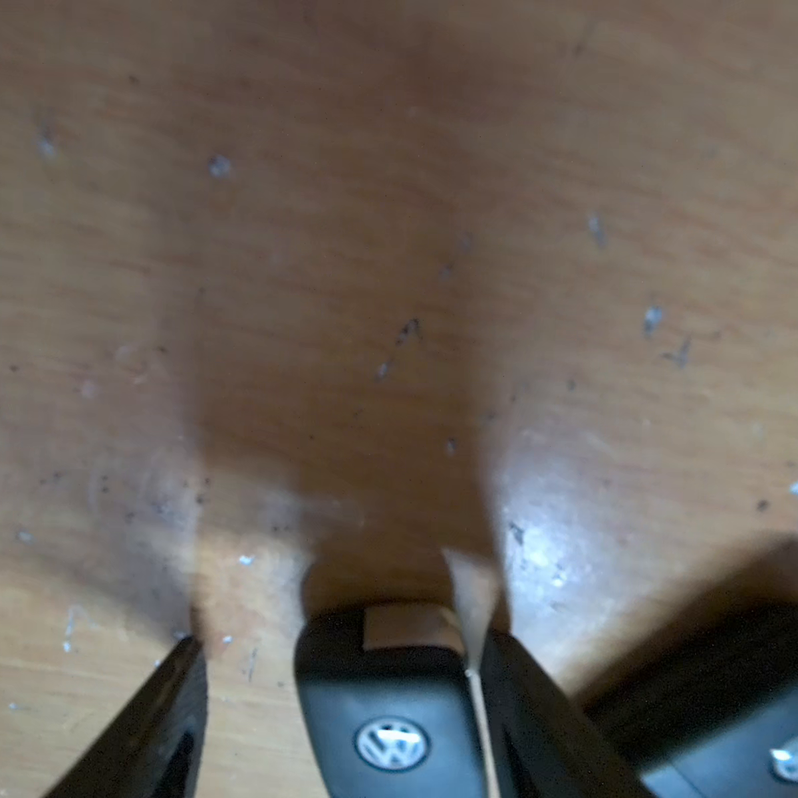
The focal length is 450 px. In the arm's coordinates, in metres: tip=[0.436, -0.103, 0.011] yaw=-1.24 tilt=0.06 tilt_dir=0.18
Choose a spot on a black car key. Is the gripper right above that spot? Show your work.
Black car key: pixel (385, 693)
Spot straight below the gripper: (337, 656)
Offset right in the picture ≈ 0.007 m
Offset up in the picture ≈ 0.012 m, after correcting for the viewing angle (in raw pixels, the point is below the landing spot)
Picture right, in the arm's axes = (cos(yaw), sin(yaw)) = (cos(-1.24), sin(-1.24)) = (0.325, -0.946)
Picture up, in the arm's axes = (-sin(yaw), cos(yaw)) = (0.946, 0.325)
Move = offset right × picture right + offset up × picture up = 0.007 × (0.325, -0.946) + 0.012 × (0.946, 0.325) = (0.014, -0.003) m
Target = tip + move = (0.436, -0.103) + (0.014, -0.003) = (0.450, -0.106) m
Length of the move = √(0.014² + (-0.003)²) = 0.014 m
Lined up (within 0.02 m)? 0.014 < 0.02, so yes
